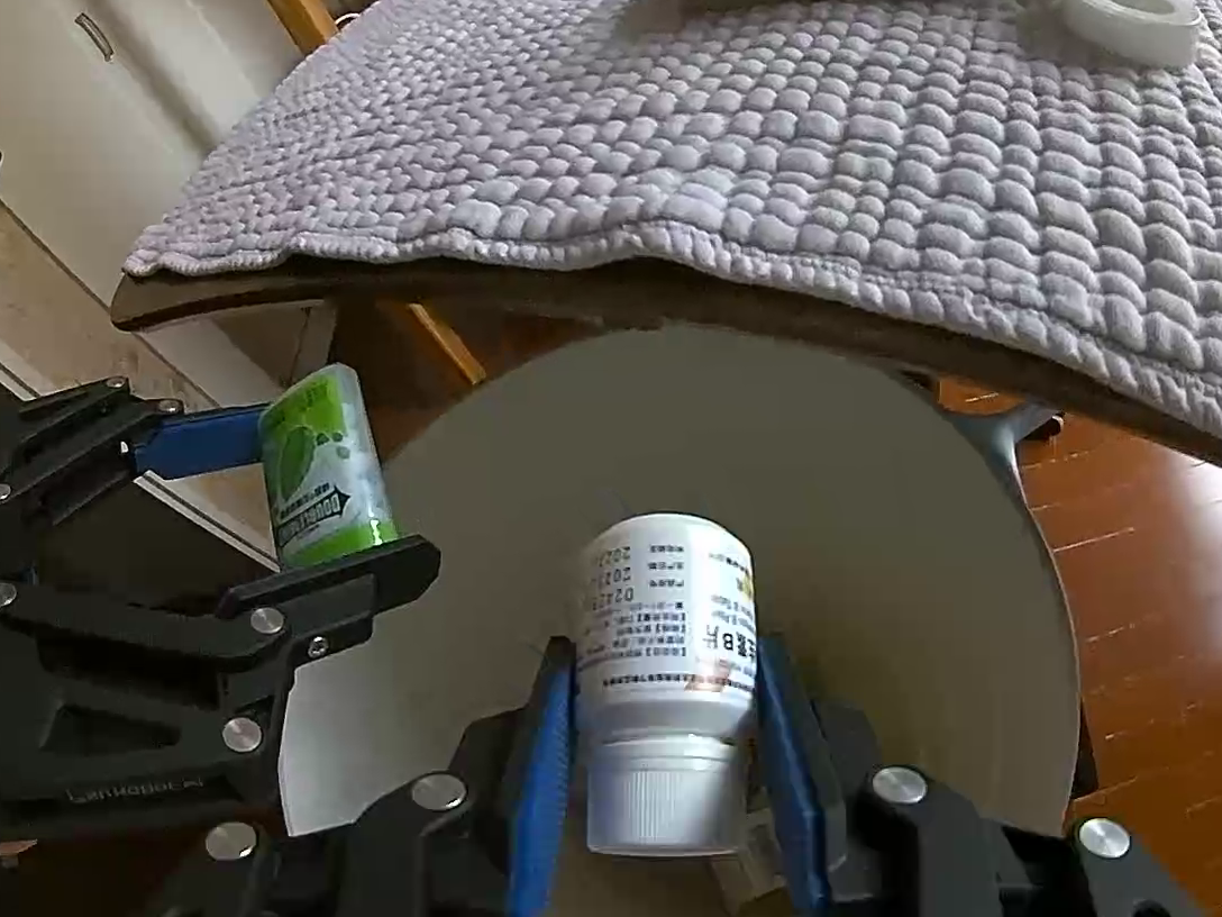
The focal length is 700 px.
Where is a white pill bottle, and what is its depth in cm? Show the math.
Location: (667, 644)
Endpoints: (579, 683), (753, 686)
Apparent size = √((753 − 579)² + (686 − 683)²) = 174 px
Real size ≈ 2.7 cm
Depth = focal length × real size ÷ apparent size = 700 × 2.7 ÷ 174 = 10.9 cm
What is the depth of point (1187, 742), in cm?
72.6
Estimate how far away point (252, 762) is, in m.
0.09
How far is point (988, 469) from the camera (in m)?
0.19
